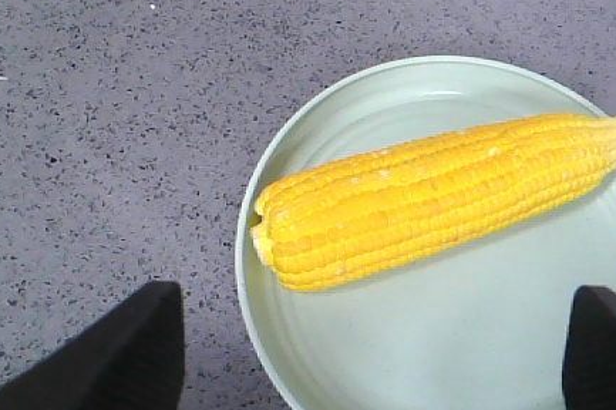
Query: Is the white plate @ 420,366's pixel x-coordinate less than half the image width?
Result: no
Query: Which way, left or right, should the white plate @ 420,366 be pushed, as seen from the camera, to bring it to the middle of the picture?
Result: left
